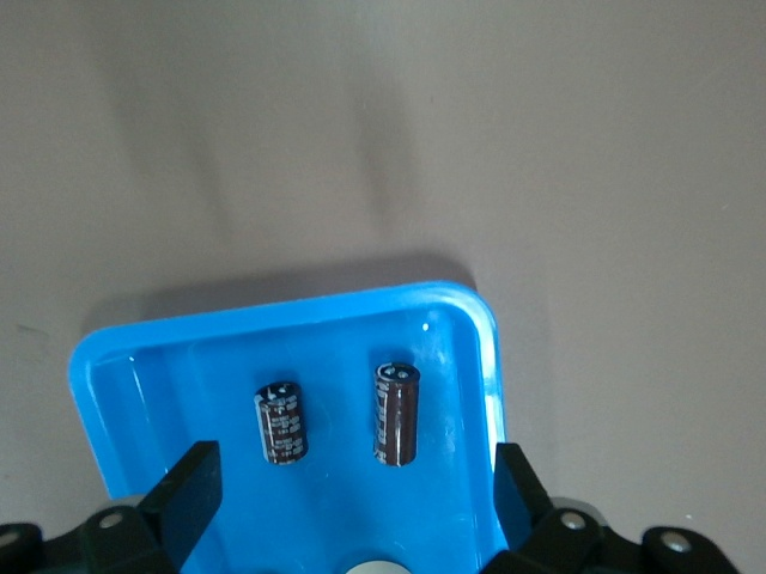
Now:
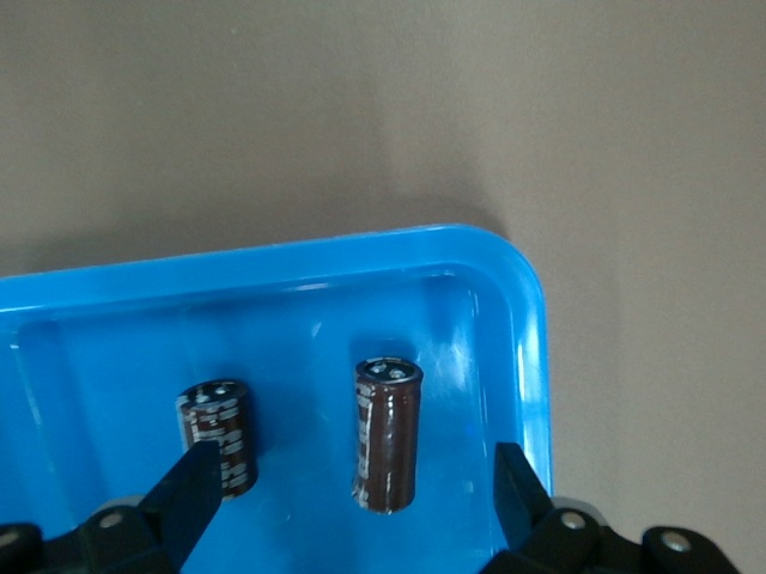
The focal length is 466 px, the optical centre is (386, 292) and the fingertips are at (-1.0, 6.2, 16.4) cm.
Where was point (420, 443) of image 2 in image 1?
[418, 419]
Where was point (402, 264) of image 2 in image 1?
[404, 306]
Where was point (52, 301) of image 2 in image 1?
[157, 340]
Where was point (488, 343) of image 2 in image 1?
[462, 352]
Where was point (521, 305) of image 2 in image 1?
[482, 330]
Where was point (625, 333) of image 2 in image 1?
[554, 340]
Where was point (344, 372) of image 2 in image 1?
[364, 373]
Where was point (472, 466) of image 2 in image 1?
[453, 434]
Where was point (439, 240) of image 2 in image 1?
[429, 293]
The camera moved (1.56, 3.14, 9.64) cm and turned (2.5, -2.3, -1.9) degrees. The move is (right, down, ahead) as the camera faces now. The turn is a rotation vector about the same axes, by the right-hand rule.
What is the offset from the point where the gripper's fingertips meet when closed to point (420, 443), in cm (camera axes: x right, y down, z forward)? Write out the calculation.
Same point in image 1: (418, 419)
Lens distortion: small
Corrected for the turn = (418, 419) rotated by (-2.5, 2.3, 1.9) degrees = (433, 443)
Shift in x = 433 - 420 = 13 px
Pixels from centre = 433 - 386 = 47 px
Depth = (focal length · move right - pixels from centre · move ahead) / shift = (466 · 1.56 - 47 · 9.64) / 13 = (726.96 - 453.08) / 13 = 273.88 / 13 = 21.1 cm
Right of the camera = (x - centre x) · depth / focal length = (420 - 386) · 21.1 / 466 = 1.5 cm
Down from the camera = (y - centre y) · depth / focal length = (443 - 292) · 21.1 / 466 = 6.8 cm
From the fingertips = (right, down, depth) - fingertips = (1.5, 6.8, 21.1) - (-1.0, 6.2, 16.4) = (2.5, 0.6, 4.7) cm
Would closing now pinch that exact spot? no
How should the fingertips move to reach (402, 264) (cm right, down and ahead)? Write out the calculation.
Same point in image 1: (404, 306)
Lens distortion: small
Corrected for the turn = (404, 306) rotated by (-2.5, 2.3, 1.9) degrees = (422, 327)
Shift in y = 327 - 264 = 63 px
Pixels from centre = 327 - 292 = 35 px
Depth = (focal length · move down - pixels from centre · move ahead) / shift = (466 · 3.14 - 35 · 9.64) / 63 = (1463.24 - 337.4) / 63 = 1125.84 / 63 = 17.9 cm
Right of the camera = (x - centre x) · depth / focal length = (402 - 386) · 17.9 / 466 = 0.6 cm
Down from the camera = (y - centre y) · depth / focal length = (264 - 292) · 17.9 / 466 = -1.1 cm
From the fingertips = (right, down, depth) - fingertips = (0.6, -1.1, 17.9) - (-1.0, 6.2, 16.4) = (1.6, -7.3, 1.5) cm
Would closing now pinch that exact spot? no
